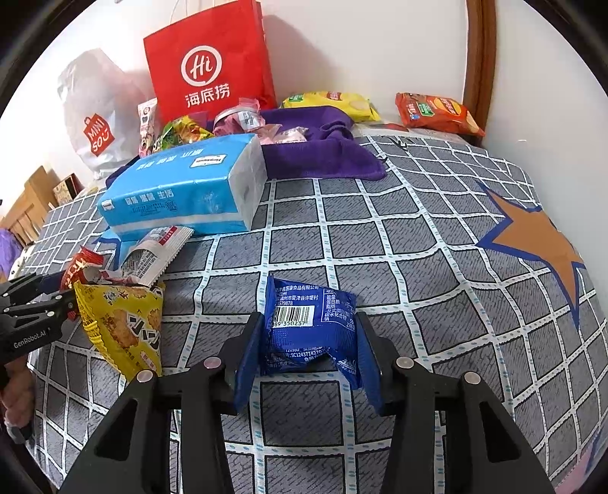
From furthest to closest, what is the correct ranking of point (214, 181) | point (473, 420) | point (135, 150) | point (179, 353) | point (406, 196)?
point (135, 150)
point (406, 196)
point (214, 181)
point (179, 353)
point (473, 420)

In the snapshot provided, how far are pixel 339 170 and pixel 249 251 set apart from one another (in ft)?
0.413

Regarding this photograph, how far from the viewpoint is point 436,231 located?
162mm

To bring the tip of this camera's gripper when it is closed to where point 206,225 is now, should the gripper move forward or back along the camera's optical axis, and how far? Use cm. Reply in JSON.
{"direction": "forward", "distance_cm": 4.3}

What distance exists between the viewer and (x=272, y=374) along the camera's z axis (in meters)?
0.101

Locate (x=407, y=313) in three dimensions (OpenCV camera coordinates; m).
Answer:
(0.056, 0.031, 0.122)

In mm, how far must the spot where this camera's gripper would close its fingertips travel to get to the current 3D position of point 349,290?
31

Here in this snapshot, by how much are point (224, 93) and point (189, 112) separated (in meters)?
0.084

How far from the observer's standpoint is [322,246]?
0.535 ft

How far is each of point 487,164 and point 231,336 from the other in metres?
0.393

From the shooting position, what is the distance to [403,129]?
13.99 inches

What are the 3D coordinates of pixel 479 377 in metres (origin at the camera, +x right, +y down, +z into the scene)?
(0.061, 0.042, 0.059)

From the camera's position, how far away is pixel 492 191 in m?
0.207

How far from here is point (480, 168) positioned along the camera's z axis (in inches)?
9.66

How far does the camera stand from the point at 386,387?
2.56 inches

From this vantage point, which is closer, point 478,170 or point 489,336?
point 489,336

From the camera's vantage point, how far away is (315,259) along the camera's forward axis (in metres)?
0.156

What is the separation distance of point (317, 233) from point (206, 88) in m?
0.378

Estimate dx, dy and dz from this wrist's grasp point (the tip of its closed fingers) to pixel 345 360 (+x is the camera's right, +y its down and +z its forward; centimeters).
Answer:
(1.5, 0.8, -3.4)

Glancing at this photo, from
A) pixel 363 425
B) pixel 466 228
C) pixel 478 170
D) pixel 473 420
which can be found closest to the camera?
pixel 473 420

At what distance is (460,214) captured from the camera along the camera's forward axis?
176mm

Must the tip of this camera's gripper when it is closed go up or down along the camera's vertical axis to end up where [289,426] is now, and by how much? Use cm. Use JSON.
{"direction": "down", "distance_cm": 4.0}

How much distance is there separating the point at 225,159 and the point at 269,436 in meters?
0.173

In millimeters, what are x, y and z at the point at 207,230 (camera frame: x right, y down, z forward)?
(-82, -23, 177)

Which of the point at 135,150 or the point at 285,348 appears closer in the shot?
the point at 285,348

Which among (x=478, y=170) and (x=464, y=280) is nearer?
(x=464, y=280)

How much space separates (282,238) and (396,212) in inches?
3.72
